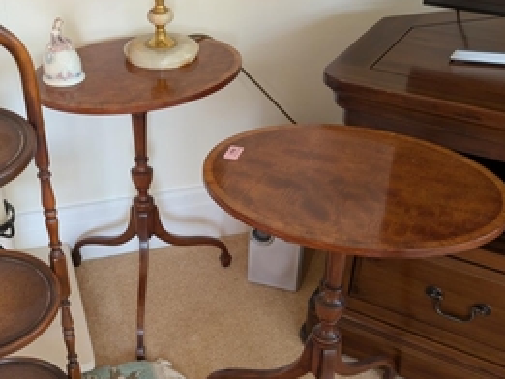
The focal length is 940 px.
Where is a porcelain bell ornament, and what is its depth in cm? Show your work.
Position in the image: (60, 58)
Endpoints: (55, 22), (66, 84)
Apparent size = sqrt((66 - 55)^2 + (84 - 22)^2) = 63 px
Physical size: about 11.4 cm
Distance = focal length * physical size / apparent size = 940 * 11.4 / 63 = 170.1 cm
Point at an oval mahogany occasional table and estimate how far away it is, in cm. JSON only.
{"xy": [349, 223], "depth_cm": 135.7}
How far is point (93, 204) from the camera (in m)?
2.165
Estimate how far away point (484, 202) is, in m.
1.384
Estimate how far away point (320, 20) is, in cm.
198.9
